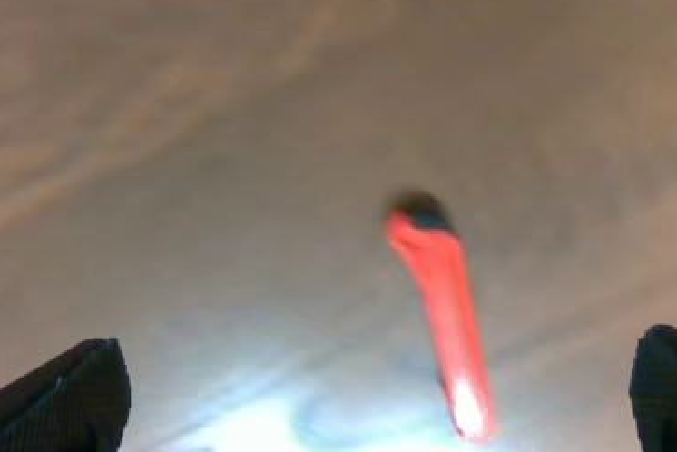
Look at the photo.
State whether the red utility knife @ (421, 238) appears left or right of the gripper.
right

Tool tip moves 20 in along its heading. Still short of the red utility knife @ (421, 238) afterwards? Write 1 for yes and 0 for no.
0

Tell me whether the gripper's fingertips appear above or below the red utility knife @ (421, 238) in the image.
below

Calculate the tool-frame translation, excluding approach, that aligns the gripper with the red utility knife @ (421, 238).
1.2 in right, then 4.4 in down

